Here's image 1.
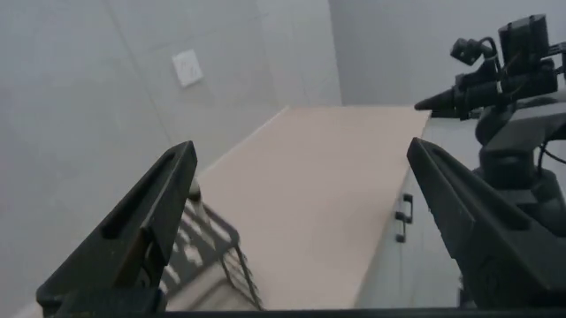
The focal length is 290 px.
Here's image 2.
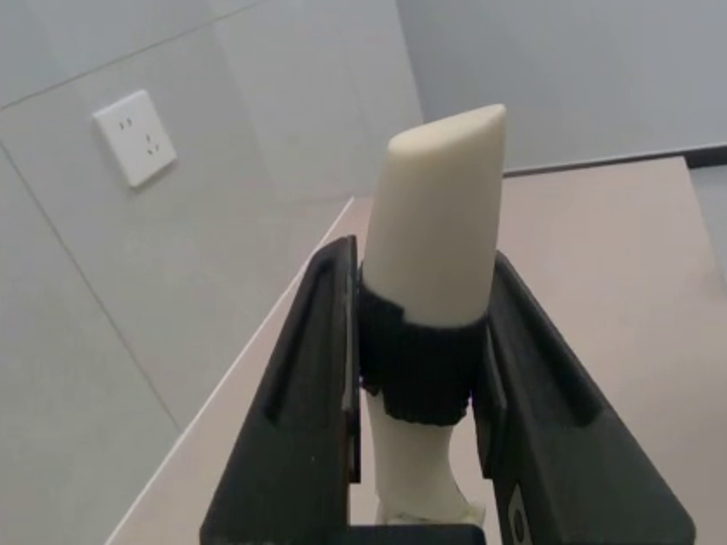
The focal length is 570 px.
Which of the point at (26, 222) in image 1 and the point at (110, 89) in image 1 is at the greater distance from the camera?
The point at (110, 89) in image 1
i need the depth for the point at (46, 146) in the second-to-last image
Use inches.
23.2 inches
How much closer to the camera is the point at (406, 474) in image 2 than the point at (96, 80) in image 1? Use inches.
20.8 inches
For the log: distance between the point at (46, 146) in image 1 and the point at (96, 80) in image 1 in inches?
6.9 inches
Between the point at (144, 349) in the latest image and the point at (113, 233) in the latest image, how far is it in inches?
5.3 inches
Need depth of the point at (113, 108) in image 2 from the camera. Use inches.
24.0 inches
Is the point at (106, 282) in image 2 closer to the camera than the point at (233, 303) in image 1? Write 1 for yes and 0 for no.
0
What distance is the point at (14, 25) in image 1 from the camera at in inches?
20.7 inches
